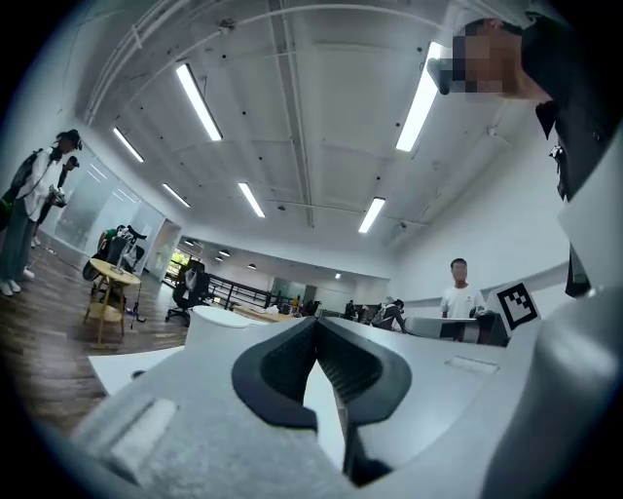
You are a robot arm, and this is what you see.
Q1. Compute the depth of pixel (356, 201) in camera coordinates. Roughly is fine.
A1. roughly 3.0 m

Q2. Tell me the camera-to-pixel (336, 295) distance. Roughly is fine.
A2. roughly 5.2 m

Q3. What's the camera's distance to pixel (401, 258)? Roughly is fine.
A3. roughly 3.6 m

